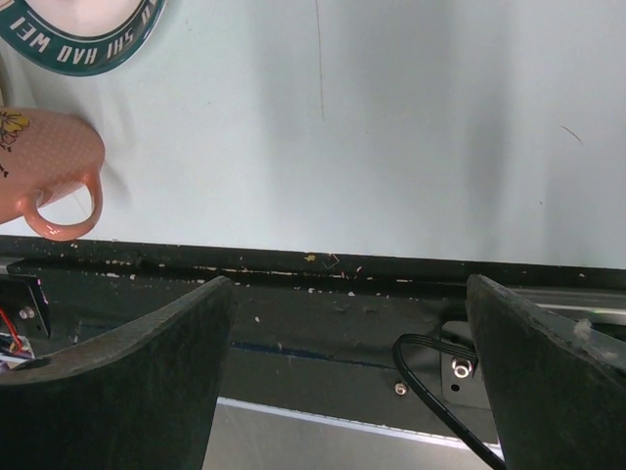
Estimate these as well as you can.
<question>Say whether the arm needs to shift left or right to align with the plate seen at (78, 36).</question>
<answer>I'm going with left.</answer>
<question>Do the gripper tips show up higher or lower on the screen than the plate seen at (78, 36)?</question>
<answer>The gripper tips are lower in the picture.</answer>
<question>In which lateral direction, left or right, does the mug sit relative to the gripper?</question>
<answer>Easy: left.</answer>
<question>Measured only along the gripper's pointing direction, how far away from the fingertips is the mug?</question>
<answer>Approx. 12.9 cm.</answer>
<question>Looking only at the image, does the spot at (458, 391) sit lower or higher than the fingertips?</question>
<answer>In the image, the spot at (458, 391) appears lower than the fingertips.</answer>
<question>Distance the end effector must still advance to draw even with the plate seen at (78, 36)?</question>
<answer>22.2 cm more.</answer>
